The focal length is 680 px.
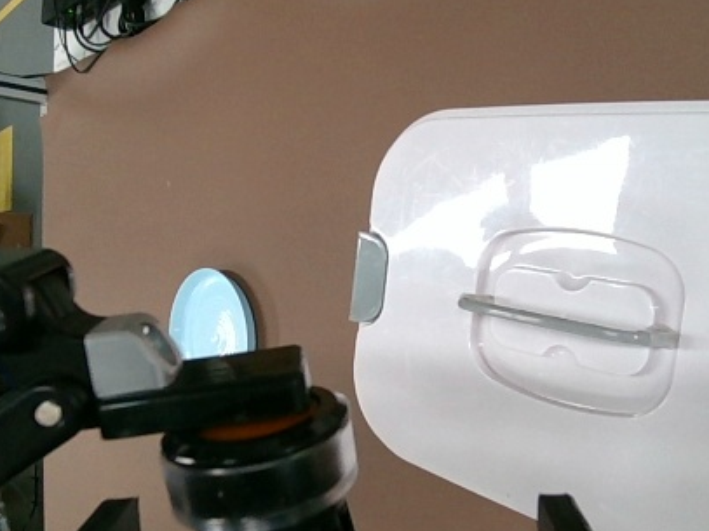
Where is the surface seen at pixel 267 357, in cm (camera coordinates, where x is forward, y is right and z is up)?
(19.6, -2.5, -2.7)

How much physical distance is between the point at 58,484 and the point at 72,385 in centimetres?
121.4

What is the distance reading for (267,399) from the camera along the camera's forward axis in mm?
185

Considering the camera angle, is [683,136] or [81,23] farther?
[81,23]

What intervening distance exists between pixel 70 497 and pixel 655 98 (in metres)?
1.16

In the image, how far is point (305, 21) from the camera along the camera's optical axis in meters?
0.78

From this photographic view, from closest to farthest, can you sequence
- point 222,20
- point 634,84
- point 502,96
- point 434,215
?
point 434,215 → point 634,84 → point 502,96 → point 222,20

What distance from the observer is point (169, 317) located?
0.97 metres

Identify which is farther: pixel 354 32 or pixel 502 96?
pixel 354 32

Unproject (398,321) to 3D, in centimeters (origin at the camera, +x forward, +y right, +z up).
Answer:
(45.7, 3.0, -3.8)

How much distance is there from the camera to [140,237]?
104.4 centimetres

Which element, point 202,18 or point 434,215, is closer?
point 434,215

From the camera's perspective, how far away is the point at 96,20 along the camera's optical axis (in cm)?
112.0

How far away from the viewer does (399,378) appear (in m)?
0.45

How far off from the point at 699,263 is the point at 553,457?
0.14m

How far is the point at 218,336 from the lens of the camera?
859mm

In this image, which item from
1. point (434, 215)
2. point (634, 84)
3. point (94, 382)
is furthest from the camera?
point (634, 84)

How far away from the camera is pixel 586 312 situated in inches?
14.30

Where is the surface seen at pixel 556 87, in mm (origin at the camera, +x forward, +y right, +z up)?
(547, 166, 146)

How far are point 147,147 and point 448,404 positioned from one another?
764 mm

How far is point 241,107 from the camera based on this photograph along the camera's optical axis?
0.86 metres

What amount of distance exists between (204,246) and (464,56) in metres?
0.46

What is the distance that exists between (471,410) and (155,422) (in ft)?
0.86
